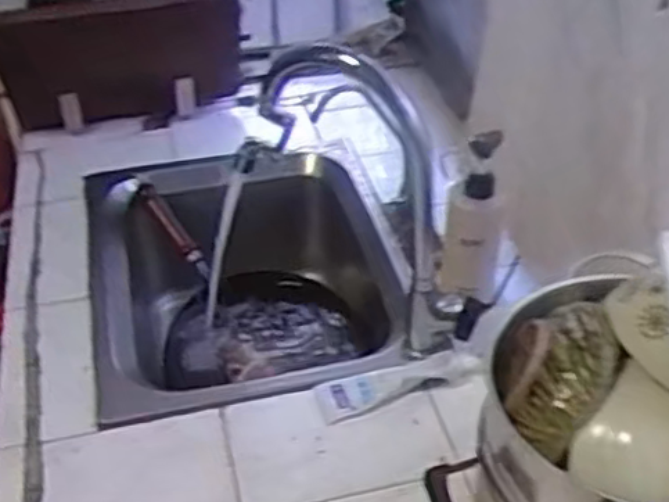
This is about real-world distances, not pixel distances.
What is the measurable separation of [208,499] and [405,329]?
285mm

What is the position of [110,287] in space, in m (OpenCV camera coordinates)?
(-0.275, 0.045, 1.085)

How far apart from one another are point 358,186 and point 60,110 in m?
0.46

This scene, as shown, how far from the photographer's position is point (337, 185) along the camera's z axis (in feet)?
4.15

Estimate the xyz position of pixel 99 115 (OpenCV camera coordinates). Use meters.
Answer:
(-0.355, -0.203, 1.349)

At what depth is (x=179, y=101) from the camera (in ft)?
4.35

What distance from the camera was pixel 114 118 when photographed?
135.1cm

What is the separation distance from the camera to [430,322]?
937 mm

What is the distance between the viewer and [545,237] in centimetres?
94.1

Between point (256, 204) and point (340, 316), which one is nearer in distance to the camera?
point (340, 316)

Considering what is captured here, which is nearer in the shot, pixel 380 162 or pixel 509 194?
pixel 509 194

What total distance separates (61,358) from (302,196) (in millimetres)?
438

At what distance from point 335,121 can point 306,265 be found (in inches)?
8.96

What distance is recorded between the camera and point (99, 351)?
0.99 metres

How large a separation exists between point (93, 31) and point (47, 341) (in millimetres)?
448

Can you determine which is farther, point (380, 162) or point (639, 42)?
point (380, 162)

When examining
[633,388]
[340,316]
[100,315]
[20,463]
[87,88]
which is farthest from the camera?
[87,88]

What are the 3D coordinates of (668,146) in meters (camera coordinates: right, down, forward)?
(0.321, -0.101, 0.836)

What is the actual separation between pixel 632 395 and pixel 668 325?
0.06m

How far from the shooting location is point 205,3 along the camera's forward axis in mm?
1171

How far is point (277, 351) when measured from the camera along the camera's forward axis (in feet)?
3.71

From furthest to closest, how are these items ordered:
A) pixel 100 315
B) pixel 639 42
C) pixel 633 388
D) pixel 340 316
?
pixel 340 316 > pixel 100 315 > pixel 639 42 > pixel 633 388

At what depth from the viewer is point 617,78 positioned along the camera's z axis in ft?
2.71
